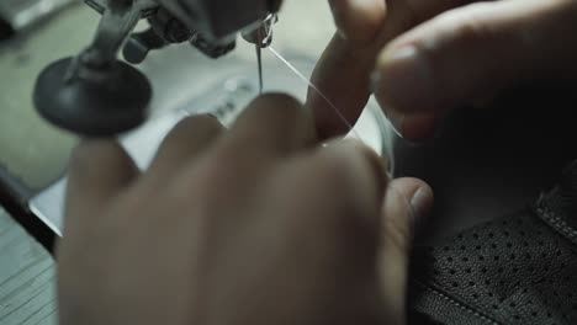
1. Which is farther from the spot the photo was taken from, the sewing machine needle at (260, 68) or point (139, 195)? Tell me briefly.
The sewing machine needle at (260, 68), by depth.
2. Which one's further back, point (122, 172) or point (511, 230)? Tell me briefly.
Point (511, 230), by depth.
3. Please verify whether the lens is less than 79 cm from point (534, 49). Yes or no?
yes
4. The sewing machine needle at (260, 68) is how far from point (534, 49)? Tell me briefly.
Roughly 12 cm.
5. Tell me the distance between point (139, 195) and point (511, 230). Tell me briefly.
They're about 17 cm apart.
